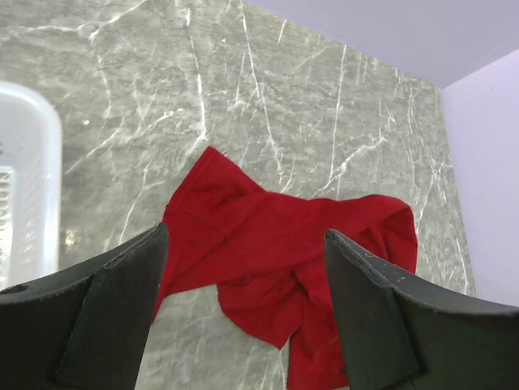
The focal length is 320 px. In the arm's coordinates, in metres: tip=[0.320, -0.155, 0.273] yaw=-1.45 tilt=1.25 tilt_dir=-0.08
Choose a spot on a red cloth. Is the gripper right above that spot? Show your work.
Red cloth: pixel (244, 239)
Where the gripper would land: (138, 270)
Gap right in the picture ≈ 0.127 m
Gap up in the picture ≈ 0.047 m
Picture right, in the arm's axes = (cos(yaw), sin(yaw)) = (cos(-1.45), sin(-1.45)) = (0.121, -0.993)
Picture up, in the arm's axes = (-sin(yaw), cos(yaw)) = (0.993, 0.121)
Move = gap right × picture right + gap up × picture up = 0.127 × (0.121, -0.993) + 0.047 × (0.993, 0.121) = (0.062, -0.120) m
Goal = tip + move = (0.320, -0.155) + (0.062, -0.120) = (0.382, -0.275) m
Length of the move = √(0.062² + (-0.120)²) = 0.135 m
Lined up (within 0.02 m)? 0.135 ≥ 0.02, so no
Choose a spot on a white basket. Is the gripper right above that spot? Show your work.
White basket: pixel (29, 121)
Where the gripper would land: (138, 270)
Gap right in the picture ≈ -0.118 m
Gap up in the picture ≈ 0.108 m
Picture right, in the arm's axes = (cos(yaw), sin(yaw)) = (cos(-1.45), sin(-1.45)) = (0.121, -0.993)
Picture up, in the arm's axes = (-sin(yaw), cos(yaw)) = (0.993, 0.121)
Move = gap right × picture right + gap up × picture up = -0.118 × (0.121, -0.993) + 0.108 × (0.993, 0.121) = (0.093, 0.130) m
Goal = tip + move = (0.320, -0.155) + (0.093, 0.130) = (0.413, -0.025) m
Length of the move = √(0.093² + 0.130²) = 0.160 m
Lined up (within 0.02 m)? 0.160 ≥ 0.02, so no
